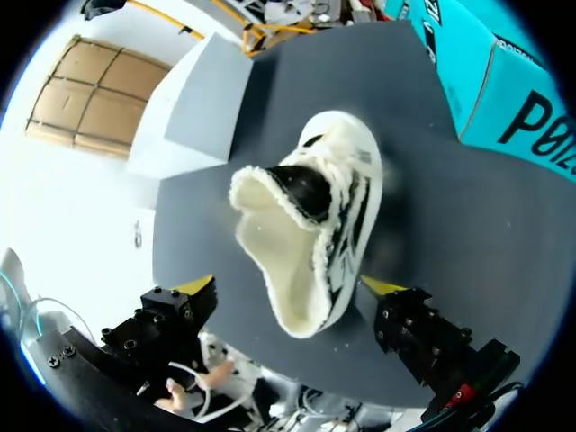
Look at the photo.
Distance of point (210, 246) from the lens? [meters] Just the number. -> 0.349
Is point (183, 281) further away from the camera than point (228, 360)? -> nope
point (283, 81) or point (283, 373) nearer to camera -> point (283, 373)
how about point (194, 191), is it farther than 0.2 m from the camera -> yep
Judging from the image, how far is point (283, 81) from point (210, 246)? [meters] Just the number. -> 0.349
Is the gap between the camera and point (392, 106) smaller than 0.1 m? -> nope
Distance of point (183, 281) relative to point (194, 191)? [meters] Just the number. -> 0.225
